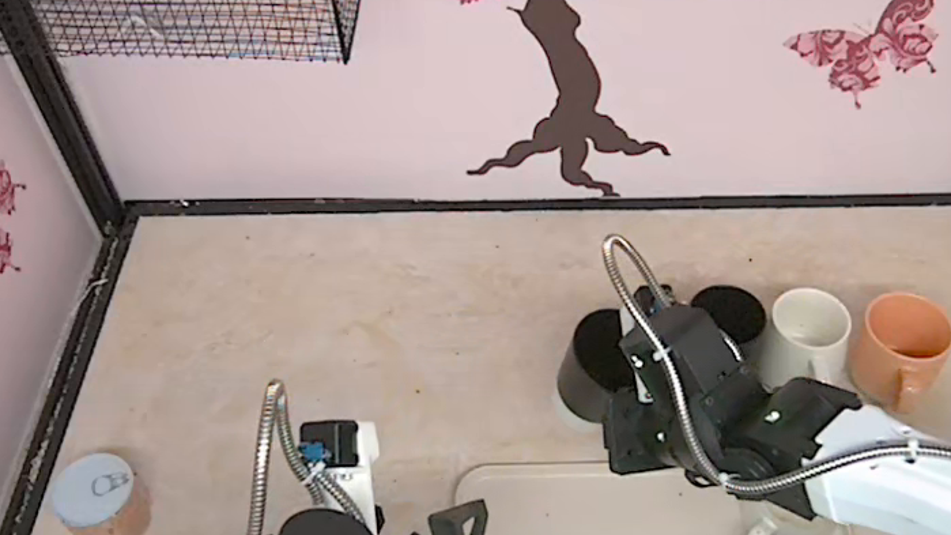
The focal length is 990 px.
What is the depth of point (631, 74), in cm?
116.1
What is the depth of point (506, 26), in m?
1.096
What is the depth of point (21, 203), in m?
1.078
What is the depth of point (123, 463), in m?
0.935
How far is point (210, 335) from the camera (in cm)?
111.1
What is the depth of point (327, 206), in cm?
126.0
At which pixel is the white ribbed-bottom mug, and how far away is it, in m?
(808, 335), 1.077 m
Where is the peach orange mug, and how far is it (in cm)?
(901, 358), 98.6 cm
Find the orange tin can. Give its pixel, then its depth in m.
(101, 498), 0.919 m
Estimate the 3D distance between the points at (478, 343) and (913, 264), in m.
0.528
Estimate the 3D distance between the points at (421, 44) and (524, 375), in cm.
38.9
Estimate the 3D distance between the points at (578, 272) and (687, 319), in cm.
51.4
